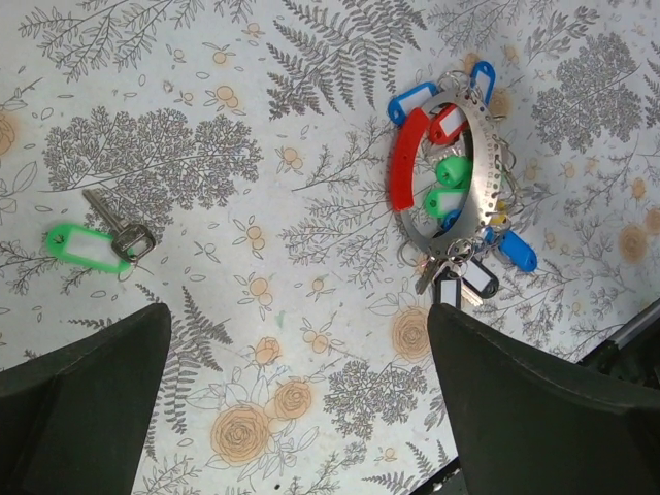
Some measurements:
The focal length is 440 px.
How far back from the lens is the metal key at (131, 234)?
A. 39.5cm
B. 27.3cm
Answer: B. 27.3cm
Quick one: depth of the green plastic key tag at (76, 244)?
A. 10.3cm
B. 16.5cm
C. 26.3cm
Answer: C. 26.3cm
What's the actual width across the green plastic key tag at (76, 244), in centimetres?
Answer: 2.1cm
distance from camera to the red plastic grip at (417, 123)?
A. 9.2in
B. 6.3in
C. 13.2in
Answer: C. 13.2in
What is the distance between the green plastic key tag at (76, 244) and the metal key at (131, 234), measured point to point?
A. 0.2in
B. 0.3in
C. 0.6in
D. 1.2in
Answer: D. 1.2in
